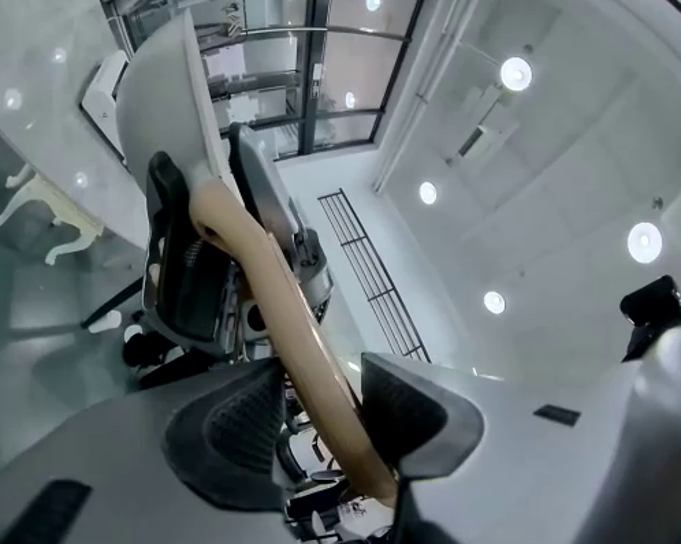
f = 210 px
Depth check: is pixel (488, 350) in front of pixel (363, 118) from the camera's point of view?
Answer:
no
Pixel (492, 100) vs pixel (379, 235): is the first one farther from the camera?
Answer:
no
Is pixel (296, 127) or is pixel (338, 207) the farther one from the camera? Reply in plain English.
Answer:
Pixel (338, 207), by depth.
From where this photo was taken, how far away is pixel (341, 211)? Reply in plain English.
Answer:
Depth: 4.68 metres.
